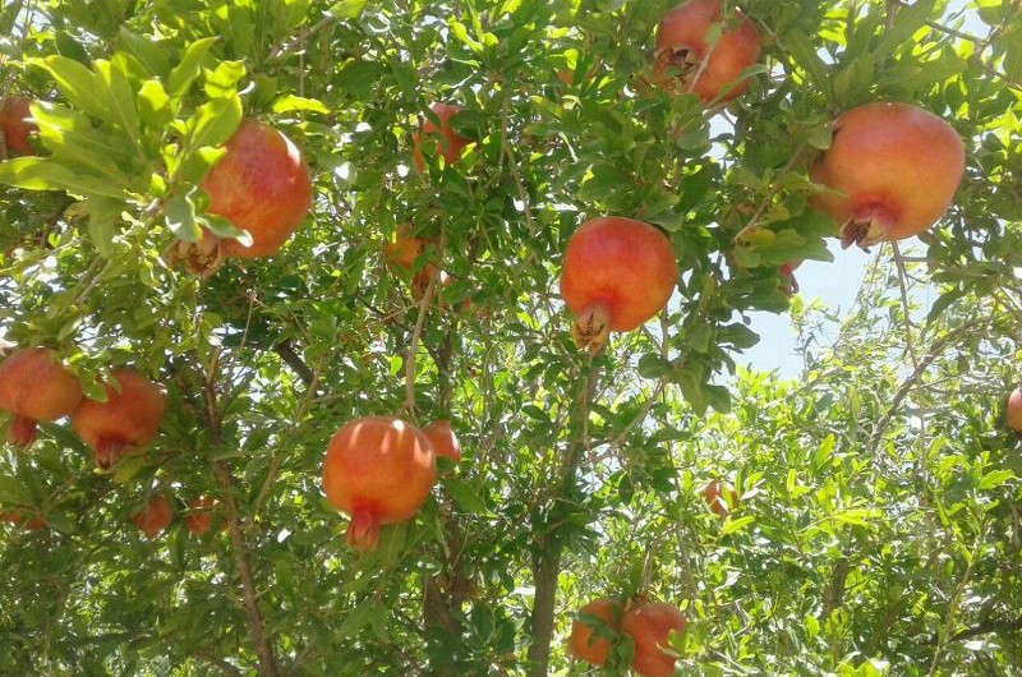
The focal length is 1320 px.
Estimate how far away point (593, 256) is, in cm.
80.7
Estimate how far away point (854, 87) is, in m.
0.814
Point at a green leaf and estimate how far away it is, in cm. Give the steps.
Location: (76, 83)
Opposite edges: (31, 58), (109, 114)
Apparent size = √((109 - 31)² + (114 - 58)²) = 96 px
True size ≈ 5.0 cm
Distance from the camera = focal length × true size / apparent size = 1320 × 5.0 / 96 = 68.8 cm
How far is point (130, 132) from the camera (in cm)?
68.9
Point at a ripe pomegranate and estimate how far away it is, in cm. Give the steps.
Location: (888, 173)
Opposite edges: (827, 215), (952, 128)
Apparent size = √((952 - 827)² + (215 - 128)²) = 152 px
True size ≈ 9.0 cm
Distance from the camera = focal length × true size / apparent size = 1320 × 9.0 / 152 = 78.2 cm
